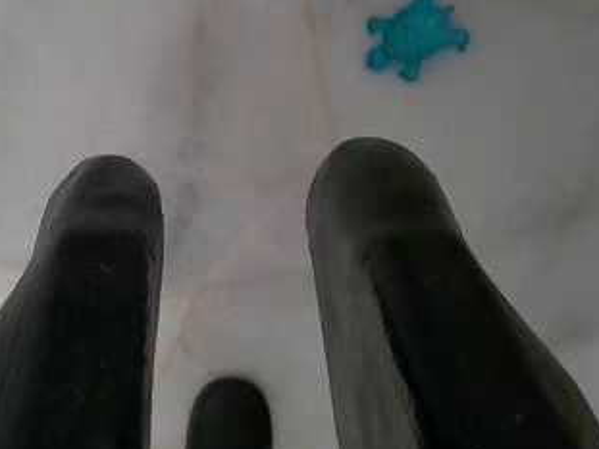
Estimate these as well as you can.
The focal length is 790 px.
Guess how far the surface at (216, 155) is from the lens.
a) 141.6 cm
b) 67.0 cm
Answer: b
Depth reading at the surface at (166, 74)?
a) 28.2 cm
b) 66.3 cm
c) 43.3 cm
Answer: b
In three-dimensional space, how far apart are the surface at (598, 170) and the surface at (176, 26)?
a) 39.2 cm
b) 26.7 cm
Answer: a
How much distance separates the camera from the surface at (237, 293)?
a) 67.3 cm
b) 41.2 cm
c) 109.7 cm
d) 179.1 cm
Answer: a
